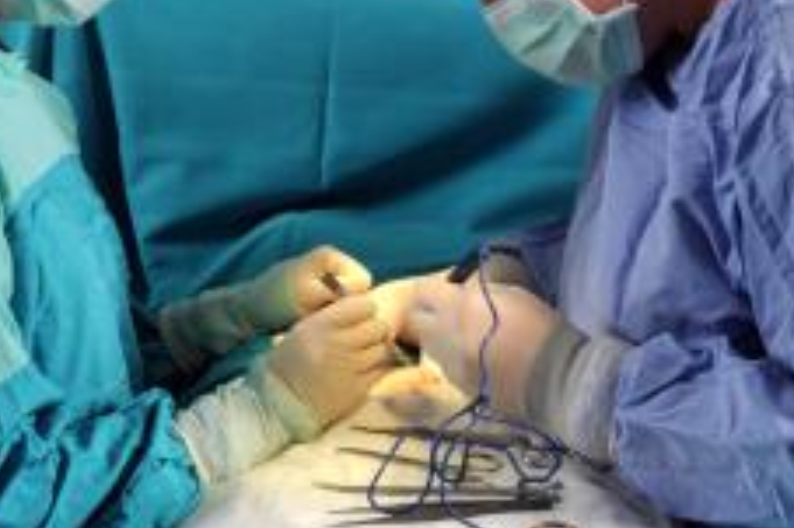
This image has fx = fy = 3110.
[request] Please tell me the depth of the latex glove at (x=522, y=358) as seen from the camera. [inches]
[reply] 99.1 inches.
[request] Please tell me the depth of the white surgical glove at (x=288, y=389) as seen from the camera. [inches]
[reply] 100.9 inches.
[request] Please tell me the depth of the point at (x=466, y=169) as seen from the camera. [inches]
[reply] 118.1 inches.
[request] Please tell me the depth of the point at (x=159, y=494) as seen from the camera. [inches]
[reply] 94.1 inches.
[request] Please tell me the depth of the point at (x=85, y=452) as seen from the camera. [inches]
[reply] 93.4 inches.
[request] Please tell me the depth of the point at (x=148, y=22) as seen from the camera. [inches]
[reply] 118.5 inches.
